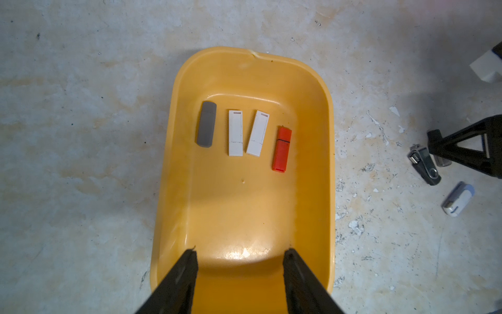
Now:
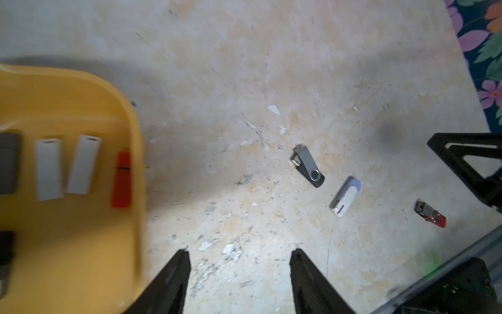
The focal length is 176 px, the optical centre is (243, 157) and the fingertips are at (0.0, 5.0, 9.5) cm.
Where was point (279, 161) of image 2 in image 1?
[397, 156]
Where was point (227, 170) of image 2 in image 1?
[354, 157]
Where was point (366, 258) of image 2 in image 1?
[475, 263]
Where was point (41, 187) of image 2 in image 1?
[230, 145]
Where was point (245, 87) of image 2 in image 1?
[371, 88]
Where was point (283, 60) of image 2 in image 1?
[403, 69]
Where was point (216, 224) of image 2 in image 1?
[345, 201]
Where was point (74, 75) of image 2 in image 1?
[291, 63]
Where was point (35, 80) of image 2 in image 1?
[262, 64]
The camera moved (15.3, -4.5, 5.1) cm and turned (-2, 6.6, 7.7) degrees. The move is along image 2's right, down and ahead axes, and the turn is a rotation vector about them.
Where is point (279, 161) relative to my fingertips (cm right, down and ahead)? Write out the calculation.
Match in image 1: (397, 156)
Lens distortion: small
Corrected for the turn = (397, 156) rotated by (2, -6.6, -7.7) degrees = (363, 133)
Parallax in x = 363 − 279 = 84 px
Pixels from centre = 363 − 243 = 120 px
Depth = (focal length × move right − pixels from centre × move ahead) ÷ parallax = (176 × 15.3 − 120 × 5.1) ÷ 84 = (2692.8 − 612) ÷ 84 = 2080.8 ÷ 84 = 24.8 cm
Right of the camera = (x − centre x) × depth ÷ focal length = (279 − 243) × 24.8 ÷ 176 = 5.1 cm
Down from the camera = (y − centre y) × depth ÷ focal length = (161 − 157) × 24.8 ÷ 176 = 0.6 cm
From the fingertips = (right, down, depth) − fingertips = (5.1, 0.6, 24.8) − (0.0, 5.0, 9.5) = (5.1, -4.4, 15.3) cm
Between the fingers? no
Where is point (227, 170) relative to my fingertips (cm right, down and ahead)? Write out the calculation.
Match in image 1: (354, 157)
Lens distortion: small
Corrected for the turn = (354, 157) rotated by (2, -6.6, -7.7) degrees = (326, 138)
Parallax in x = 326 − 227 = 99 px
Pixels from centre = 326 − 243 = 83 px
Depth = (focal length × move right − pixels from centre × move ahead) ÷ parallax = (176 × 15.3 − 83 × 5.1) ÷ 99 = (2692.8 − 423.3) ÷ 99 = 2269.5 ÷ 99 = 22.9 cm
Right of the camera = (x − centre x) × depth ÷ focal length = (227 − 243) × 22.9 ÷ 176 = -2.1 cm
Down from the camera = (y − centre y) × depth ÷ focal length = (170 − 157) × 22.9 ÷ 176 = 1.7 cm
From the fingertips = (right, down, depth) − fingertips = (-2.1, 1.7, 22.9) − (0.0, 5.0, 9.5) = (-2.1, -3.3, 13.4) cm
Between the fingers? no
